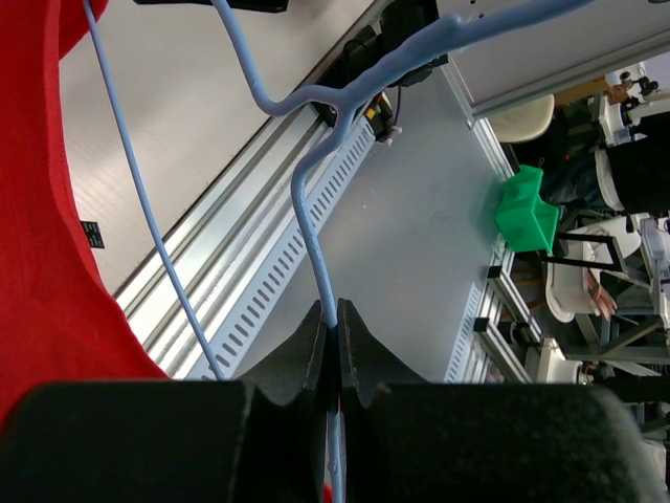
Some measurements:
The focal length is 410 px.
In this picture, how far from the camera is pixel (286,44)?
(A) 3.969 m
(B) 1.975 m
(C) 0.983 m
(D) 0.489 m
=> D
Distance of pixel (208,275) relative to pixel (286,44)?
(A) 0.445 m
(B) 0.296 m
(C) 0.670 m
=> B
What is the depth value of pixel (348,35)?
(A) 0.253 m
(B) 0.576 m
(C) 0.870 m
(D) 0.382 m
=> B
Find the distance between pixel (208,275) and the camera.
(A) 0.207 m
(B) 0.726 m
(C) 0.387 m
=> C
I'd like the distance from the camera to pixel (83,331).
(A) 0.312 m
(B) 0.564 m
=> A
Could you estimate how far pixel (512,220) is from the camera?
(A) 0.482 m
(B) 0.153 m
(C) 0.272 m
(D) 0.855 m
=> D
